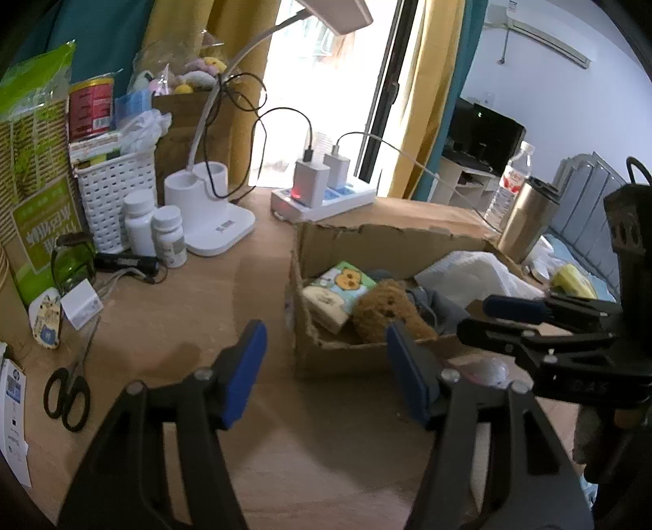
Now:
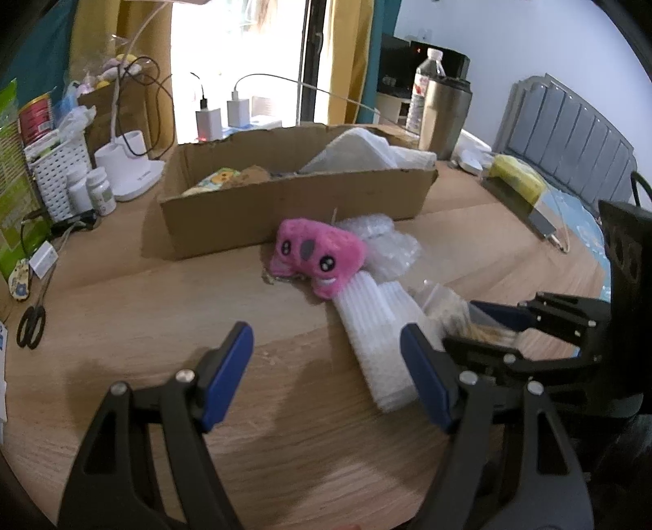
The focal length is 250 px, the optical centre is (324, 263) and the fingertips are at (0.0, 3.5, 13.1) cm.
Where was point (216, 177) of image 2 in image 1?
[340, 277]
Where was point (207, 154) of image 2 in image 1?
[328, 241]
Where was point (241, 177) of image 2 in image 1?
[385, 298]
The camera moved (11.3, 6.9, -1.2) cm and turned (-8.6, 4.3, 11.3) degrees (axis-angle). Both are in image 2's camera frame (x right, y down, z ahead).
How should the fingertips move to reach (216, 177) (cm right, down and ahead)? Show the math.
Match in image 1: (340, 277)
Lens distortion: too large to triangulate
Estimated depth ≈ 23.9 cm
Right of the camera ≈ -11.5 cm
Down from the camera ≈ -9.3 cm
Offset = (right, down, depth) - fingertips = (-11.5, -9.3, 23.9) - (0.0, 3.5, 13.1) = (-11.5, -12.8, 10.8) cm
Between the fingers? no
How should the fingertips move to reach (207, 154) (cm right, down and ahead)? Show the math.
Match in image 1: (328, 241)
Lens distortion: too large to triangulate
Estimated depth ≈ 24.3 cm
Right of the camera ≈ -13.3 cm
Down from the camera ≈ -12.4 cm
Offset = (right, down, depth) - fingertips = (-13.3, -12.4, 24.3) - (0.0, 3.5, 13.1) = (-13.3, -15.9, 11.2) cm
Between the fingers? no
